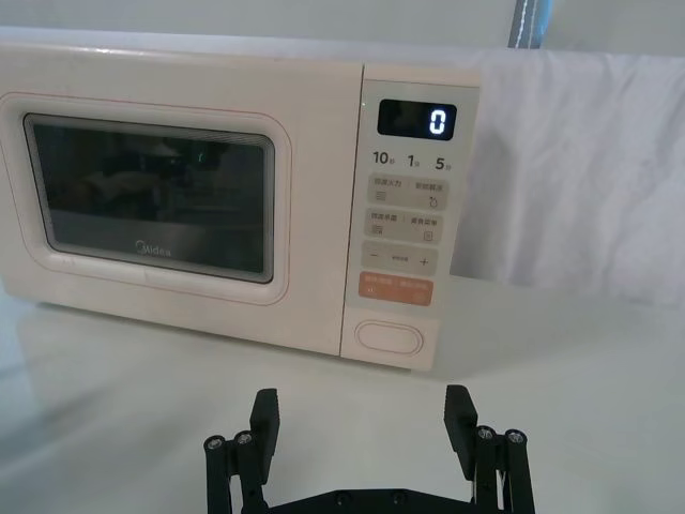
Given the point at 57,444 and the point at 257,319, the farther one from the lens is the point at 257,319.
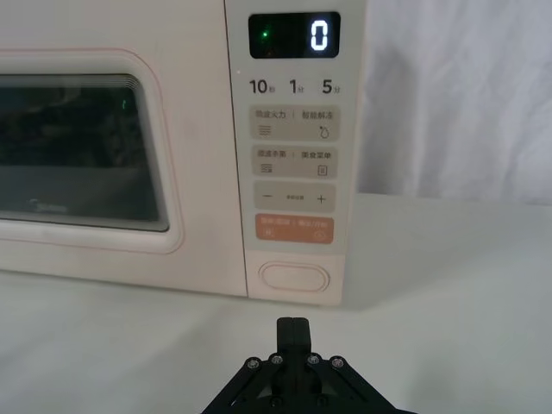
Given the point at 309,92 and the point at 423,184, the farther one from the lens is the point at 423,184.
